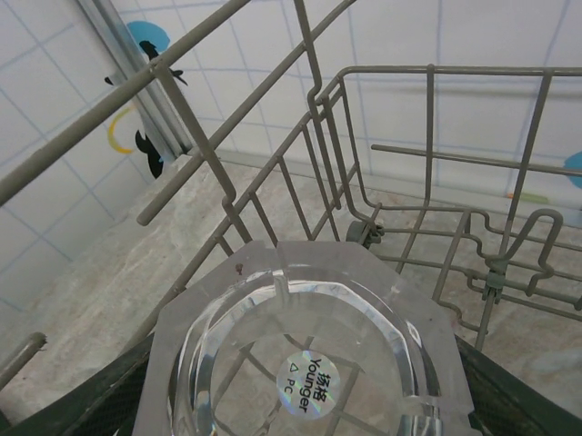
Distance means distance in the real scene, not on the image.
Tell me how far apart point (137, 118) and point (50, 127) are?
0.12 metres

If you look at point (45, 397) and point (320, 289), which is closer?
point (320, 289)

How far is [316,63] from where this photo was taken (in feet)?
0.63

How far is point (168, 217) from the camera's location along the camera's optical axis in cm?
45.8

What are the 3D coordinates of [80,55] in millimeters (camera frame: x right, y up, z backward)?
(-278, 211, -457)

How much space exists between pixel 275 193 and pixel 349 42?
185mm

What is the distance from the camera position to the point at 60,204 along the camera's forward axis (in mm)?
477

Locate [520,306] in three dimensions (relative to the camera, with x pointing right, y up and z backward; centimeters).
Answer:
(17.3, -6.7, -26.9)

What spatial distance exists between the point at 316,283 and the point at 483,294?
0.661 ft

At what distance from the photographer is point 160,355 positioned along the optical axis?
77 millimetres

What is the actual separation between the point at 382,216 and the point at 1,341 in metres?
0.44

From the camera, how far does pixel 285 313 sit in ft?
0.30

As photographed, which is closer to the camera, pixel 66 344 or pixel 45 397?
pixel 45 397

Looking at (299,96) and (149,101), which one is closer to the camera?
(299,96)

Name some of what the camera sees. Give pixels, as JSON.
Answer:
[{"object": "round sticker", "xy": [311, 383]}, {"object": "clear tumbler", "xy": [305, 336]}]

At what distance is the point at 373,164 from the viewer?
0.43m

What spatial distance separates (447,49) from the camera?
292 millimetres

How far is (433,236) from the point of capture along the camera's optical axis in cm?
32.7
